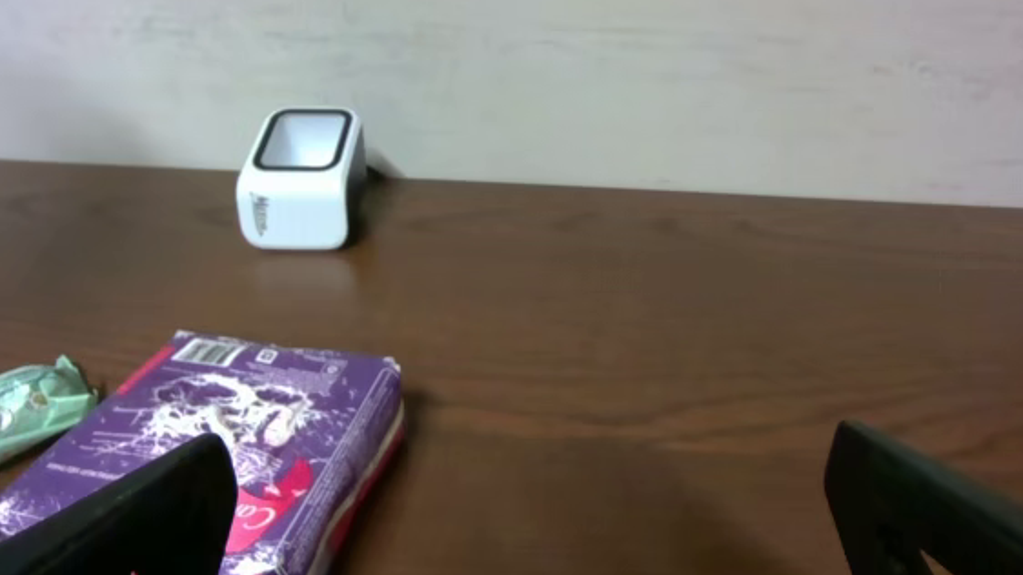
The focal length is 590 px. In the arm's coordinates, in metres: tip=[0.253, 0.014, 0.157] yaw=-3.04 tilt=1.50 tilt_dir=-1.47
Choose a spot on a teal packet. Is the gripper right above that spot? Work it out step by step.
Teal packet: pixel (17, 408)
Spot straight below the gripper: below the image
Error right in the image ≈ -0.250 m
Error up in the image ≈ 0.152 m
Image right, in the arm's axes = (cos(yaw), sin(yaw)) = (cos(-3.04), sin(-3.04)) = (-0.995, -0.101)
Image up, in the arm's axes = (-sin(yaw), cos(yaw)) = (0.101, -0.995)
Move = error right × image right + error up × image up = -0.250 × (-0.995, -0.101) + 0.152 × (0.101, -0.995) = (0.264, -0.126) m
New position = tip + move = (0.253, 0.014) + (0.264, -0.126) = (0.517, -0.112) m
Distance to move = √(0.264² + (-0.126)²) = 0.293 m
Lined up (within 0.02 m)? 0.293 ≥ 0.02, so no
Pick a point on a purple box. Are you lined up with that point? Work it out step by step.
Purple box: pixel (299, 406)
Spot straight below the gripper: below the image
Error right in the image ≈ -0.095 m
Error up in the image ≈ 0.126 m
Image right, in the arm's axes = (cos(yaw), sin(yaw)) = (cos(-3.04), sin(-3.04)) = (-0.995, -0.101)
Image up, in the arm's axes = (-sin(yaw), cos(yaw)) = (0.101, -0.995)
Move = error right × image right + error up × image up = -0.095 × (-0.995, -0.101) + 0.126 × (0.101, -0.995) = (0.107, -0.116) m
New position = tip + move = (0.253, 0.014) + (0.107, -0.116) = (0.360, -0.102) m
Distance to move = √(0.107² + (-0.116)²) = 0.158 m
Lined up (within 0.02 m)? 0.158 ≥ 0.02, so no
